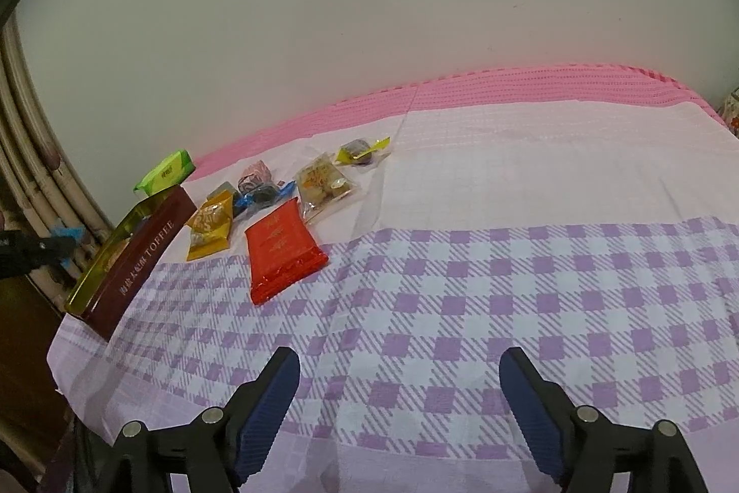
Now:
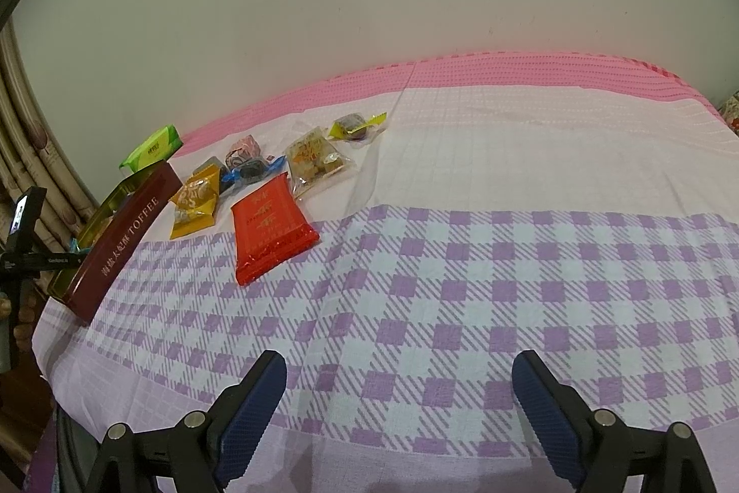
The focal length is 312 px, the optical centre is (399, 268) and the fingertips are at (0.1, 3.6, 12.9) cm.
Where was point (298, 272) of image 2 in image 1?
[309, 292]
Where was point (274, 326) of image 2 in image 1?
[288, 342]
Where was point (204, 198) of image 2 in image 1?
[219, 222]
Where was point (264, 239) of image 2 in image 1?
[276, 261]
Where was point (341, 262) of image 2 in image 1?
[349, 282]
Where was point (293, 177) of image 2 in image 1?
[302, 202]
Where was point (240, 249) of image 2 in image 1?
[254, 270]
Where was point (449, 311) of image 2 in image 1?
[449, 324]
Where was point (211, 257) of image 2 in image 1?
[227, 278]
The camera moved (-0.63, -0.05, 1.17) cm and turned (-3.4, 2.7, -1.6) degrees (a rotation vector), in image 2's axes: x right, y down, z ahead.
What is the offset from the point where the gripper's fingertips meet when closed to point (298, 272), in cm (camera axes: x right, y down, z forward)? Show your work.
Match in image 1: (309, 292)
Lens distortion: small
With the camera's turn undone = (309, 292) rotated by (3.4, -2.7, 1.6) degrees = (293, 271)
Disparity in x = 293 − 298 = -5 px, too small to triangulate
Estimated depth ≈ 18.4 cm
Right of the camera ≈ -6.2 cm
Down from the camera ≈ 0.2 cm
From the fingertips = (right, down, depth) − fingertips = (-6.2, 0.2, 18.4) − (0.1, 3.6, 12.9) = (-6.3, -3.4, 5.5) cm
Would closing now pinch that exact spot? no
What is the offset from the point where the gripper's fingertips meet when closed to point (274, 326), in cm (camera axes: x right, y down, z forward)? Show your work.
Match in image 1: (288, 342)
Lens distortion: small
With the camera's turn undone = (288, 342) rotated by (3.4, -2.7, 1.6) degrees = (271, 321)
Disparity in y = 321 − 326 = -5 px, too small to triangulate
Estimated depth ≈ 16.2 cm
Right of the camera ≈ -7.0 cm
Down from the camera ≈ 3.2 cm
From the fingertips = (right, down, depth) − fingertips = (-7.0, 3.2, 16.2) − (0.1, 3.6, 12.9) = (-7.1, -0.4, 3.3) cm
Would closing now pinch that exact spot? no
